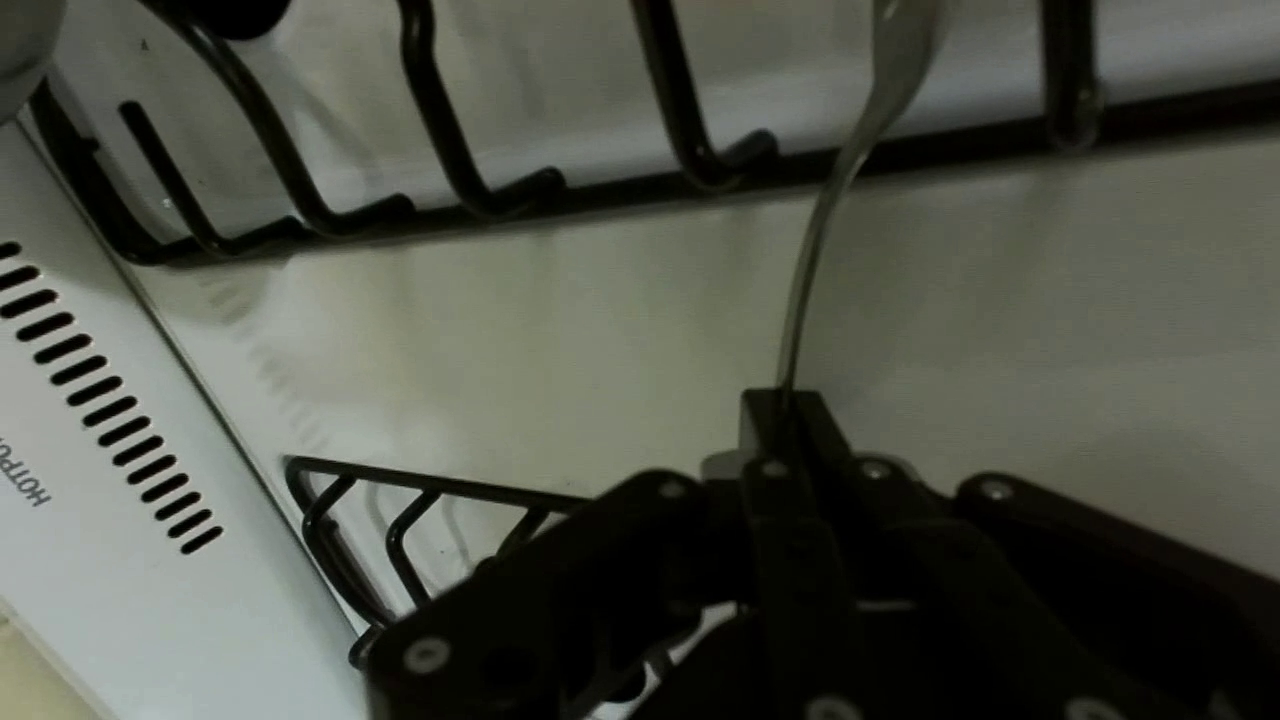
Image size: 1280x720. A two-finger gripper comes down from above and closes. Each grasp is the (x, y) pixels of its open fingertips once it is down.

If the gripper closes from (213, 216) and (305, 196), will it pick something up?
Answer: Yes

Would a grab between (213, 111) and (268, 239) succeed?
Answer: No

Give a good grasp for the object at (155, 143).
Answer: [[213, 174], [273, 181]]

